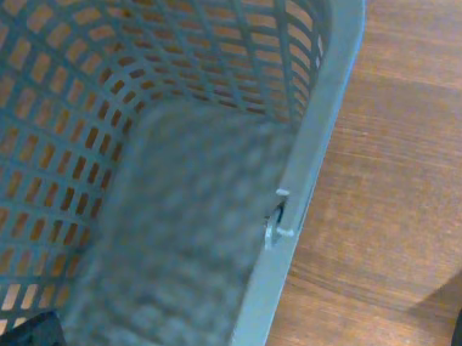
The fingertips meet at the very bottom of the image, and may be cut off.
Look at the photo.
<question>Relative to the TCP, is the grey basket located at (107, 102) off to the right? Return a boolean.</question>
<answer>False</answer>
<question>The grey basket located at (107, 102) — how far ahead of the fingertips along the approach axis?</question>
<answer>Roughly 38.5 centimeters</answer>
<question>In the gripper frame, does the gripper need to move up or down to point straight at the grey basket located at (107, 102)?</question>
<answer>Down</answer>
